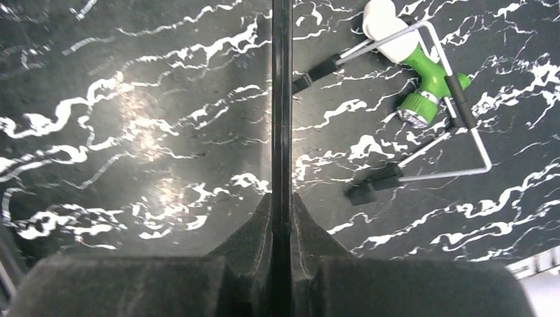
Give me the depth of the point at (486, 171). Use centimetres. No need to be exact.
Roughly 44 centimetres from the viewpoint.
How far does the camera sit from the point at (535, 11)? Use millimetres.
The depth is 401 millimetres.
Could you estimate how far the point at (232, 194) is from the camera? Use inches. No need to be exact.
I'd estimate 16 inches.
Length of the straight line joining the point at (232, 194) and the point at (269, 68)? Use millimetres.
The distance is about 151 millimetres.
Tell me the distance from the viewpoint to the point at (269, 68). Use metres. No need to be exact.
It's 0.37 metres away.
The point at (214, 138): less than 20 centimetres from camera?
nope
